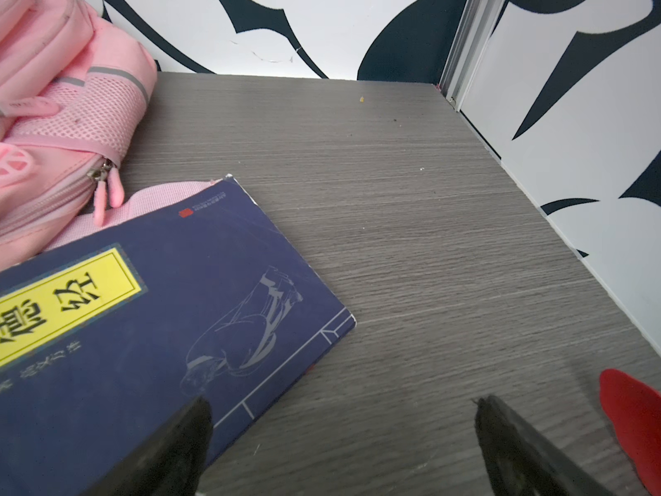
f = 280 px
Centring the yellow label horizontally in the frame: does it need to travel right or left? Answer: Right.
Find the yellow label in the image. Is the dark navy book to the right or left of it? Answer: Right.
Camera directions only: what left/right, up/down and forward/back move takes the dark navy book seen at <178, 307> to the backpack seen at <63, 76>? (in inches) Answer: Left: 5.9 inches / up: 6.3 inches / forward: 3.4 inches.
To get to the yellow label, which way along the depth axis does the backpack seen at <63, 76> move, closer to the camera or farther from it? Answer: Closer.
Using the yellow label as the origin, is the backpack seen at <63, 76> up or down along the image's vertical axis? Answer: Up.
